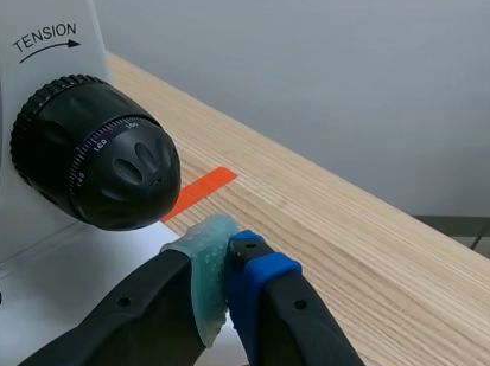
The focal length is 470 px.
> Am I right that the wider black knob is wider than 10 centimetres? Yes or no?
No
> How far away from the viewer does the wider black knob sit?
Estimated at 17.7 centimetres.
